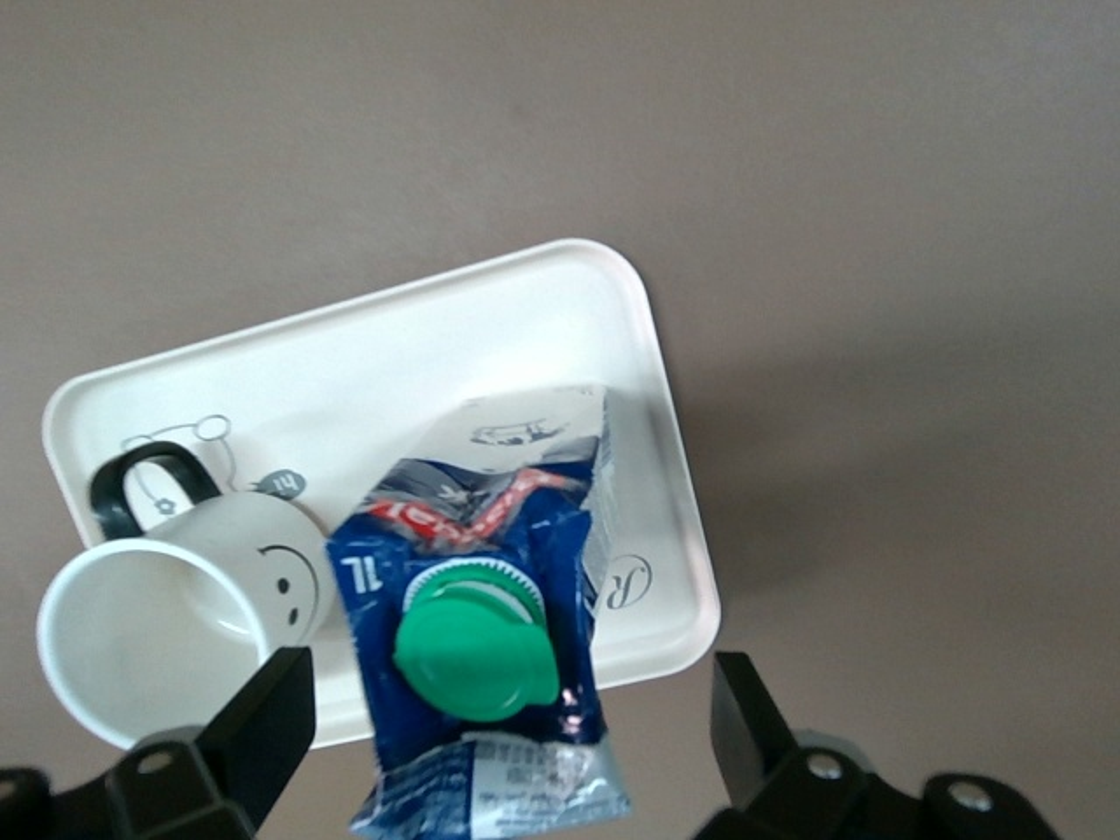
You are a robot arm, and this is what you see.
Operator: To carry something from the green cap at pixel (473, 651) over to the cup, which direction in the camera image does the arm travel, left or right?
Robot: Left.
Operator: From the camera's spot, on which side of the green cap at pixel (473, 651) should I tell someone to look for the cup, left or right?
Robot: Left.
